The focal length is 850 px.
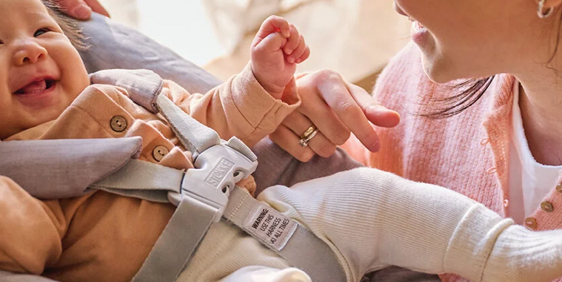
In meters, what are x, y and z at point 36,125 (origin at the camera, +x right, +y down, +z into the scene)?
(-0.32, -0.02, 1.14)

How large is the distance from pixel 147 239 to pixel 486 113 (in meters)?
0.51

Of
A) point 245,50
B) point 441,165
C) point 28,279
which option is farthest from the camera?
point 245,50

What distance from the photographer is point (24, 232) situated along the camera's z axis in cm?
91

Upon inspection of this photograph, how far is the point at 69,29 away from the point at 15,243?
0.50m

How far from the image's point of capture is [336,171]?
118cm

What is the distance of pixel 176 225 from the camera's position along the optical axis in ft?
3.22

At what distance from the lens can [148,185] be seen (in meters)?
1.02

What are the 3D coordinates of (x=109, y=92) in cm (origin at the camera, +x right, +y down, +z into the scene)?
(-22, -6, 113)

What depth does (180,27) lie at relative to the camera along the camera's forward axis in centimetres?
243

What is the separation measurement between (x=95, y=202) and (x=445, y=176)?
0.50m

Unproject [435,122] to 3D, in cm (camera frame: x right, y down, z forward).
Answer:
(23, -3, 127)

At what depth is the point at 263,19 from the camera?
8.43ft

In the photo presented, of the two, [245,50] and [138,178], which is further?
[245,50]

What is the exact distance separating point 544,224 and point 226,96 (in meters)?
0.46

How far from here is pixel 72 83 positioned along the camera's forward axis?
1186 mm

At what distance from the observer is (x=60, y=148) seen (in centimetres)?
101

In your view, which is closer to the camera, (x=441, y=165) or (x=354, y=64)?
(x=441, y=165)

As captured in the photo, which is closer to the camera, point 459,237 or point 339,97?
point 459,237

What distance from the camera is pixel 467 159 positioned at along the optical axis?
1.21m

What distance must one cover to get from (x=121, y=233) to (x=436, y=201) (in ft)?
1.21

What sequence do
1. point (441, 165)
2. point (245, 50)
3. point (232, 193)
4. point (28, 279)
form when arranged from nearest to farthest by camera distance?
point (28, 279), point (232, 193), point (441, 165), point (245, 50)

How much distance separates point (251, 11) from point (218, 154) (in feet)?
5.09
